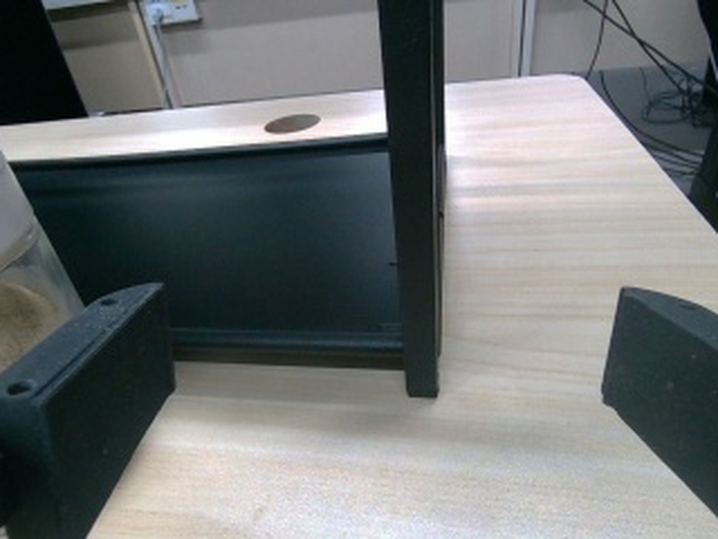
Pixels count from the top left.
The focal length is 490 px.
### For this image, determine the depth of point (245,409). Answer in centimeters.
11.2 cm.

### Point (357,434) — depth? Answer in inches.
Looks like 4.1 in.

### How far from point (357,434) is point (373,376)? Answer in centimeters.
Around 1.7 cm, point to point.

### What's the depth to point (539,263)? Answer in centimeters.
14.7 cm or so.

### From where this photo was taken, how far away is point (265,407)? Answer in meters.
The depth is 0.112 m.

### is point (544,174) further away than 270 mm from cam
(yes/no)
no

